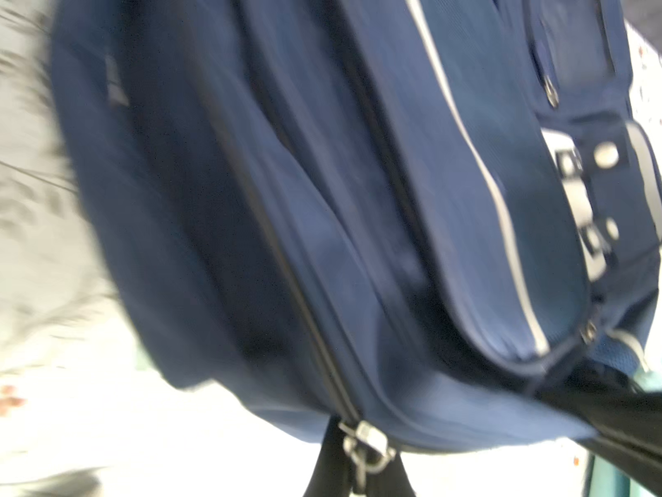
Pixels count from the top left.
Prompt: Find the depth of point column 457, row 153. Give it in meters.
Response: 0.098 m

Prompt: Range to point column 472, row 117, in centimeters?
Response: 11.7 cm

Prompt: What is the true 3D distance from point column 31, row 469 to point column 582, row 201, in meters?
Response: 0.351 m

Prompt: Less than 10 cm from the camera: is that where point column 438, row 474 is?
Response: Nope

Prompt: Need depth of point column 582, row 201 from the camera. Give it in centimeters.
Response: 19.9 cm

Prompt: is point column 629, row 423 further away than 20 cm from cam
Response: Nope

